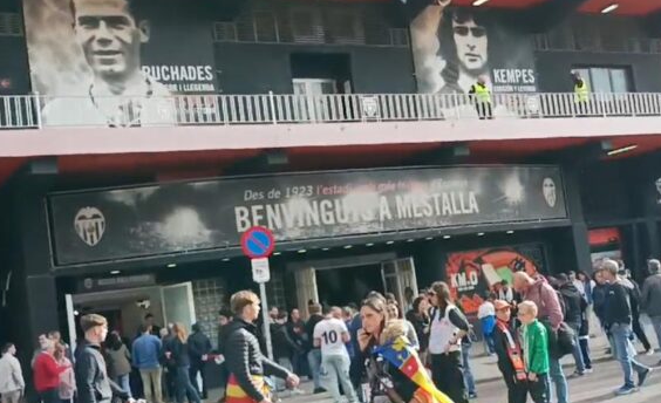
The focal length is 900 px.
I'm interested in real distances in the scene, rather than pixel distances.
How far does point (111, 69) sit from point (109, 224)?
3.19m

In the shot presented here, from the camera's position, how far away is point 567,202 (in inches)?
890

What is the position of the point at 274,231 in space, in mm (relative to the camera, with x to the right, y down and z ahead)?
(-1117, 602, 18066)

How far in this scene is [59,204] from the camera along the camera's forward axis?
54.2 feet

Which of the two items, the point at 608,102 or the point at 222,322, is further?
the point at 608,102

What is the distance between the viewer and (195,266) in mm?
19086

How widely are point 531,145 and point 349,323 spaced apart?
8.73 m

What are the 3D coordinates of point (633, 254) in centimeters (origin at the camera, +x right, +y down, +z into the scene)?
(871, 153, 2542)

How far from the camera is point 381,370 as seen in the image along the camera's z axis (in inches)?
262

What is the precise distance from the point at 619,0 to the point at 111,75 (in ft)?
43.3

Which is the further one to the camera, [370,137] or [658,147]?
[658,147]

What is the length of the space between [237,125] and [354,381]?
8.85 metres

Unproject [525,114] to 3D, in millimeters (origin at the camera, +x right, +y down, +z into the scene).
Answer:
(4680, -2095, 21378)

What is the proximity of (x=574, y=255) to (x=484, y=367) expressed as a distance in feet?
19.7

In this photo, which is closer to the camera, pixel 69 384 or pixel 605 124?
pixel 69 384

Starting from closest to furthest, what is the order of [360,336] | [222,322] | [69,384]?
1. [360,336]
2. [69,384]
3. [222,322]

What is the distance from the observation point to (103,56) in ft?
58.4

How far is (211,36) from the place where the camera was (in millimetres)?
19032

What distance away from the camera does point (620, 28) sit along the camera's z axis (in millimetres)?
24477

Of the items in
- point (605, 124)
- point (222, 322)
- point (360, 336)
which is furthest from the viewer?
point (605, 124)

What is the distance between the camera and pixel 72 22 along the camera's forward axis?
57.7 ft

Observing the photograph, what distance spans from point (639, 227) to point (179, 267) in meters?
13.7

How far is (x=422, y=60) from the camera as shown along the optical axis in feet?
69.4
